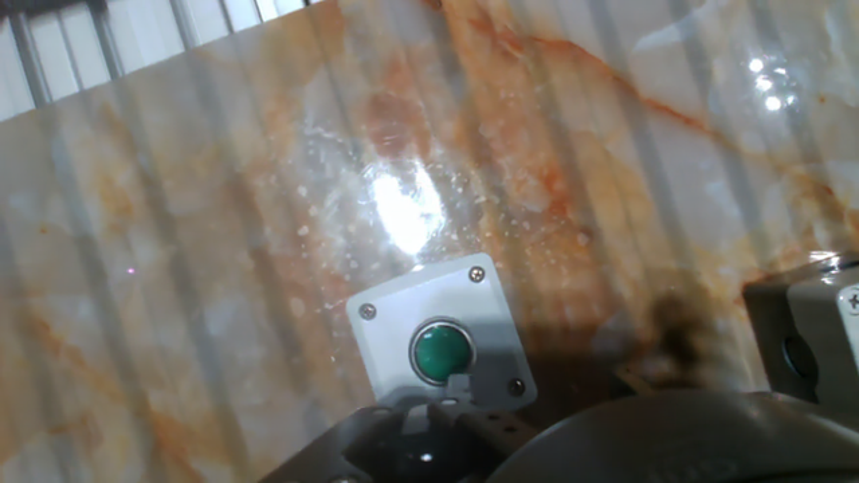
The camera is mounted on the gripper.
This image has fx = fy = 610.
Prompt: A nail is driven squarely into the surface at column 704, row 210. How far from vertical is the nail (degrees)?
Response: Roughly 0 deg.

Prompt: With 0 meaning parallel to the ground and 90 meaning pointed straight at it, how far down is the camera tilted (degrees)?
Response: Roughly 87 deg.

